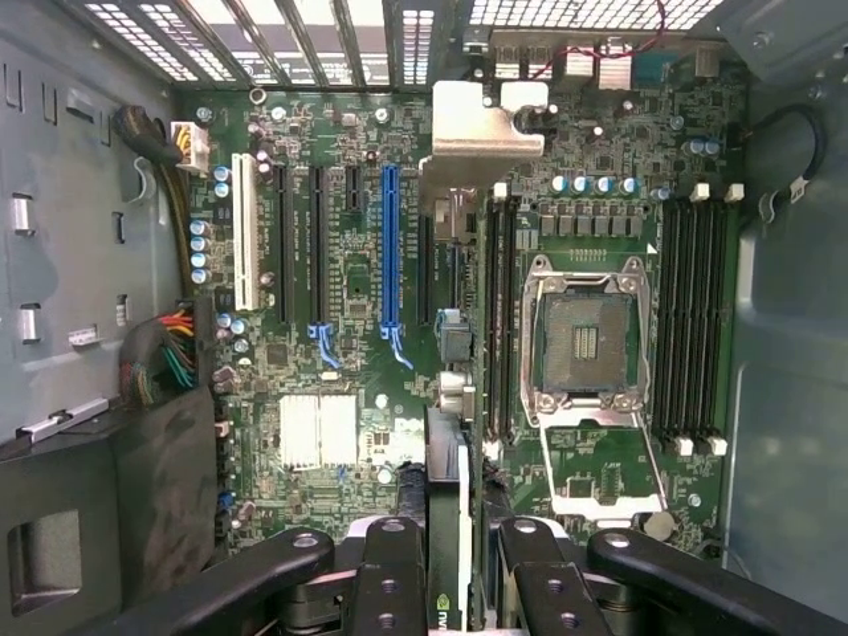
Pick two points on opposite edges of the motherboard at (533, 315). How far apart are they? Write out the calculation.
Actual size ≈ 30.2 cm
Edges: (219, 332), (732, 305)
Size in the image = sqrt((732 - 219)^2 + (332 - 305)^2) = 514 px
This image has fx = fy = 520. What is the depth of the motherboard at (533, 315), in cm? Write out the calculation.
Depth = focal length * actual size / size in the image = 520 * 30.2 / 514 = 30.6 cm
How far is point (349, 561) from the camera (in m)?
0.099
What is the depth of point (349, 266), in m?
0.302
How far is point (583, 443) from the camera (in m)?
0.318
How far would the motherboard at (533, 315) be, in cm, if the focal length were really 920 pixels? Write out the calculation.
Depth = focal length * actual size / size in the image = 920 * 30.2 / 514 = 54.1 cm
